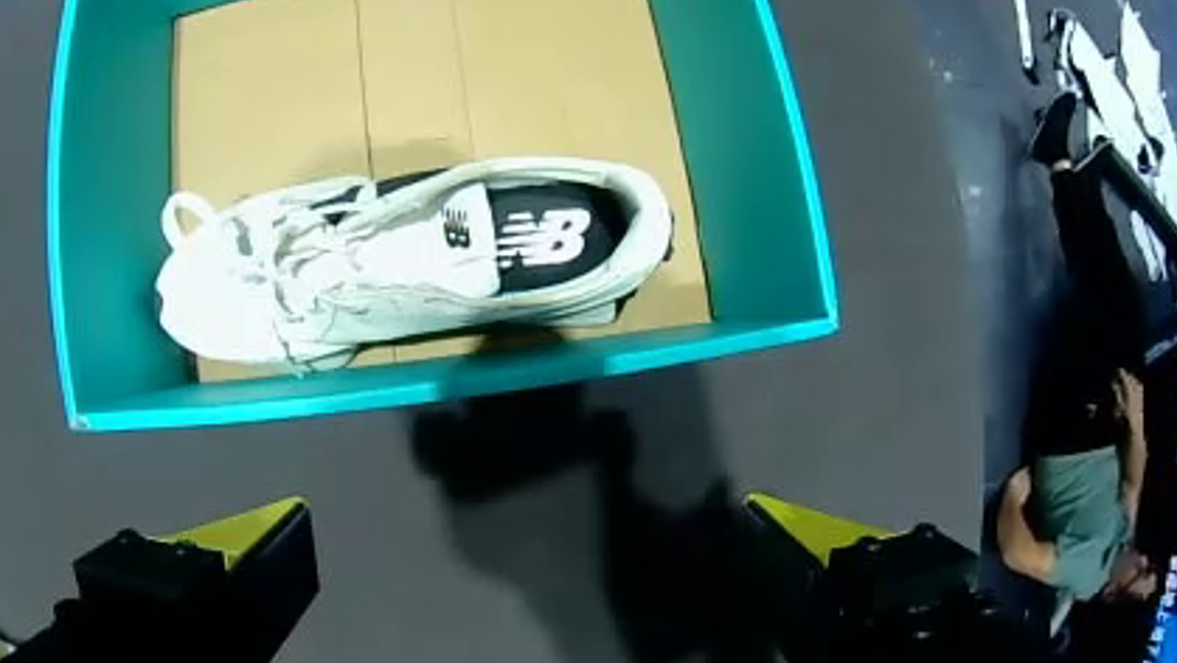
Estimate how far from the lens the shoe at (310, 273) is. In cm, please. 27.7 centimetres
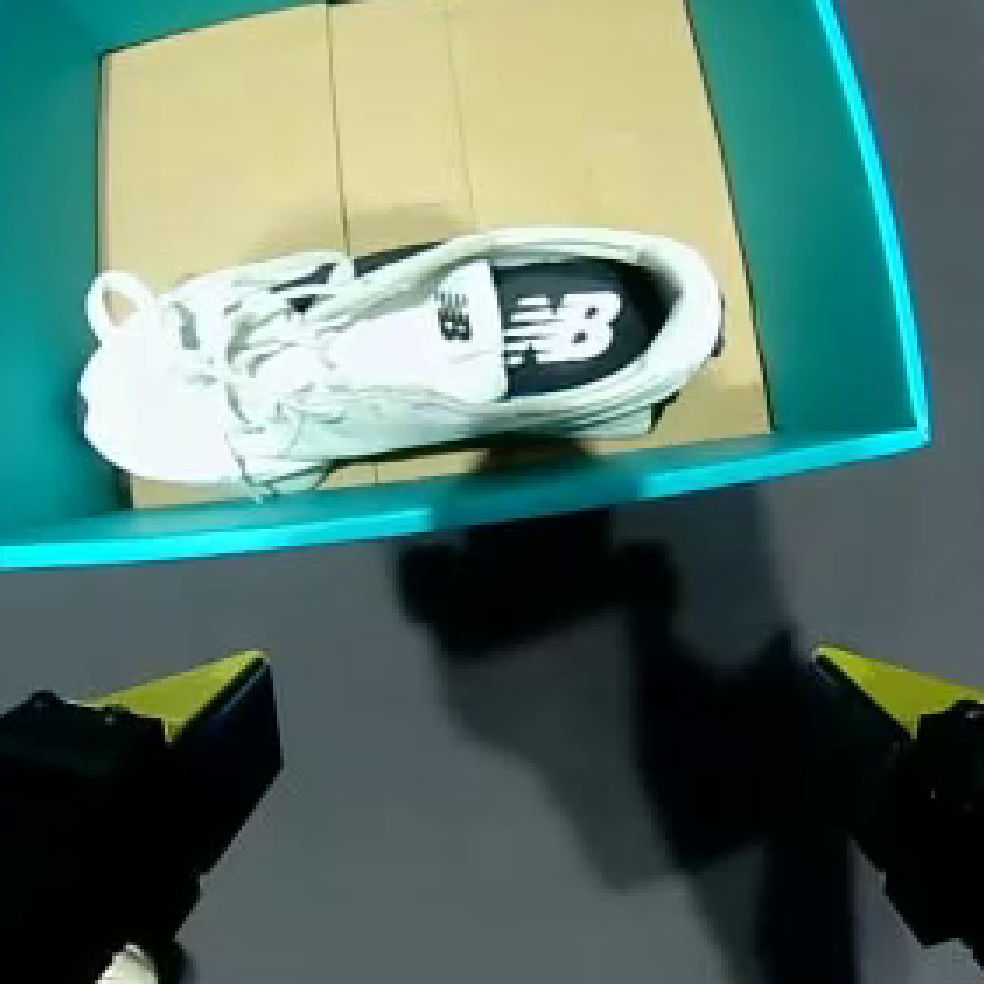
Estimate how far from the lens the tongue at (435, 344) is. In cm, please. 27.1 centimetres
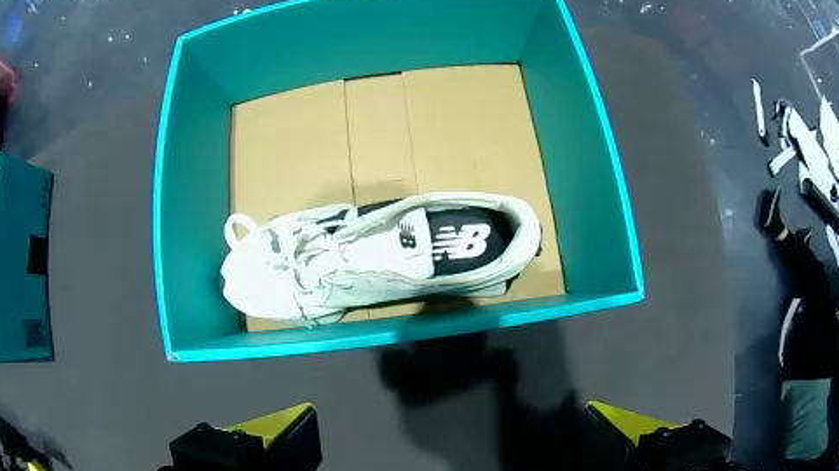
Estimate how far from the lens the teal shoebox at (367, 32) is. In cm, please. 30.3 centimetres
